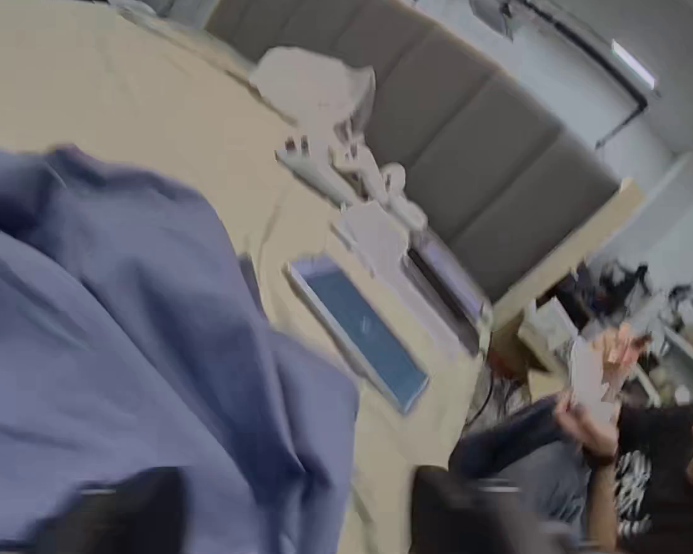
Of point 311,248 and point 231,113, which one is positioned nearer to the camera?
point 311,248

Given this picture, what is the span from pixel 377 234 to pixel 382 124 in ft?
1.208

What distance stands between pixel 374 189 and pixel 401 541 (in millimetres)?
508

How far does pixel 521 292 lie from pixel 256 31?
891 millimetres

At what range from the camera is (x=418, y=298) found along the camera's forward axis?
413mm

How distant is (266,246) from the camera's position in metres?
0.281

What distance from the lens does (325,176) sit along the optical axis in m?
0.443

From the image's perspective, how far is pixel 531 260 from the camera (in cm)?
63.7

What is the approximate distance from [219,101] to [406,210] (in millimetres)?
345

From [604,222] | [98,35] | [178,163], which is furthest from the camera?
[604,222]

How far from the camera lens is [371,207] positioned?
0.495m

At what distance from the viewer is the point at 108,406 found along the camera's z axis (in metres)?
0.119

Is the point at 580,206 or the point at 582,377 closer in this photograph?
the point at 582,377

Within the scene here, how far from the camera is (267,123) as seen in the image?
1.701 feet

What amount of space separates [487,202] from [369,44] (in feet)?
1.366

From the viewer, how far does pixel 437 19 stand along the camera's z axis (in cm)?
61.3

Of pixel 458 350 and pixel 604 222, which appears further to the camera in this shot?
pixel 604 222

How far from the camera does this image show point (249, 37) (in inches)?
31.31

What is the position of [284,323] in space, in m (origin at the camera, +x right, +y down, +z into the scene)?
(-0.041, 0.031, 0.234)

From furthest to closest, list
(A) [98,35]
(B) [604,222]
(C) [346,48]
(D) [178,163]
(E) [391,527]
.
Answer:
1. (C) [346,48]
2. (B) [604,222]
3. (A) [98,35]
4. (D) [178,163]
5. (E) [391,527]

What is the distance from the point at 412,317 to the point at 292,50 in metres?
0.581

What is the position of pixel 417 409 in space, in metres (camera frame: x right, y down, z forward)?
(0.059, 0.104, 0.269)

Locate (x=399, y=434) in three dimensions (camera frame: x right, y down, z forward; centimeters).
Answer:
(4.0, 11.0, 23.4)
